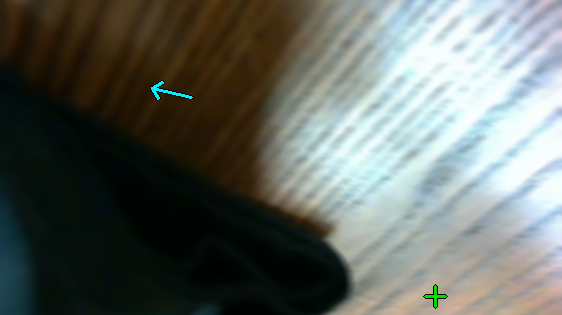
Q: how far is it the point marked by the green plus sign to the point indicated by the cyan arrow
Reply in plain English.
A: In the real scene, the point marked by the green plus sign and the point indicated by the cyan arrow are separated by 8.7 cm, point to point.
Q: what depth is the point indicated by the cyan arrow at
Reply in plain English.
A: The distance from the camera to the point indicated by the cyan arrow comes out to 6.3 cm.
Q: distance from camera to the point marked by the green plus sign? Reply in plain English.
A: The depth of the point marked by the green plus sign is 10.4 cm.
